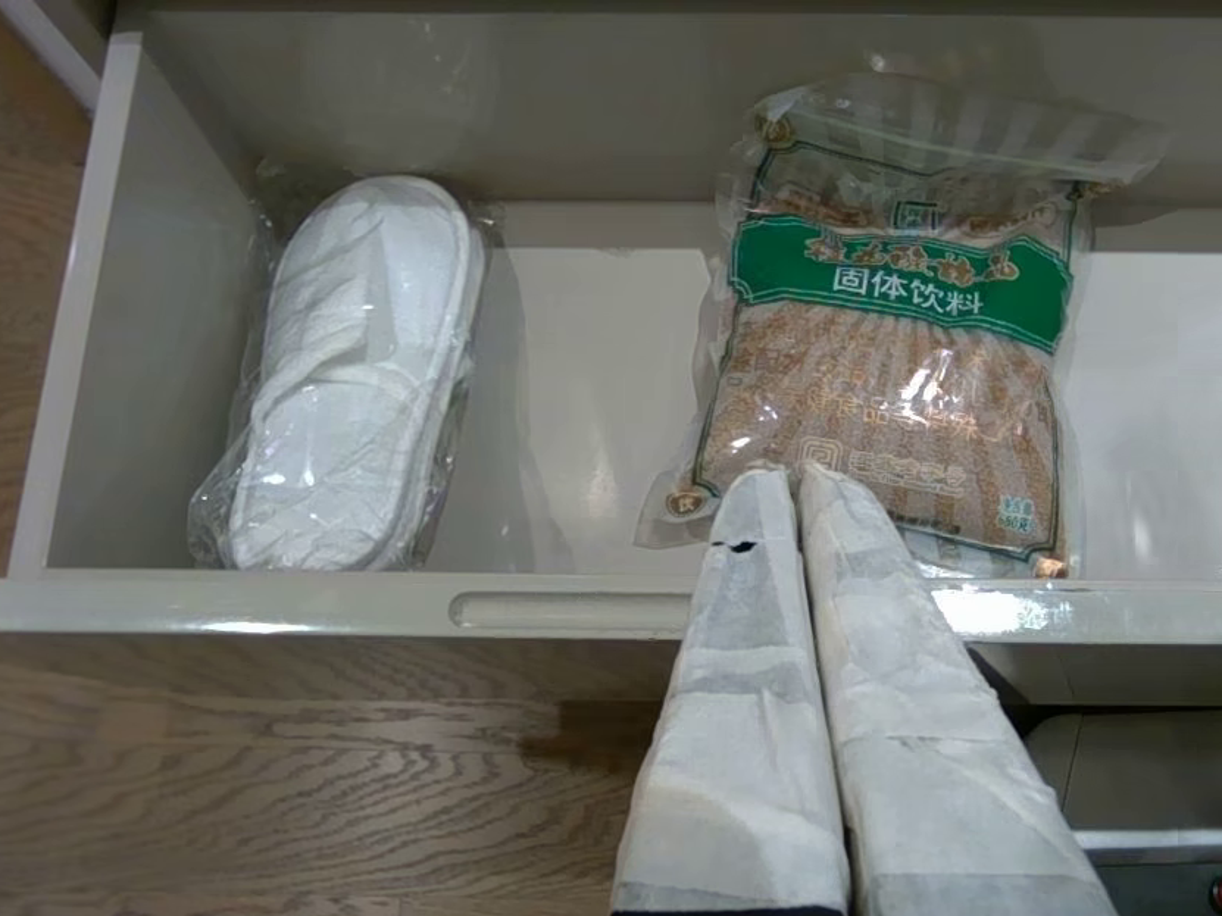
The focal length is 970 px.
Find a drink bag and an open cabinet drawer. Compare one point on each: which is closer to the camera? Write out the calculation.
Drink bag: pixel (891, 325), depth ~ 51.7 cm
Open cabinet drawer: pixel (208, 602), depth ~ 32.1 cm
Compare the depths: 32.1 < 51.7
Closer to the camera: open cabinet drawer
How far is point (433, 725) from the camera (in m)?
0.895
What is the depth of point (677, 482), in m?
0.524
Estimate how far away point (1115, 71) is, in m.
0.470
